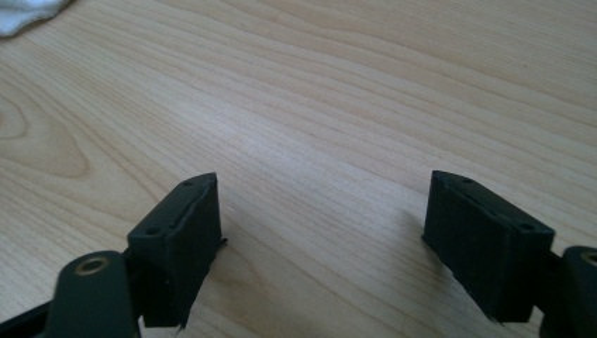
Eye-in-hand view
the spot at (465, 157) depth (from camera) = 5in
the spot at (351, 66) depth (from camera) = 6in
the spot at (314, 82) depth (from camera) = 6in
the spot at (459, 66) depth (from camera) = 6in
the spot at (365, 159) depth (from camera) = 5in
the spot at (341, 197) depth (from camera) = 4in
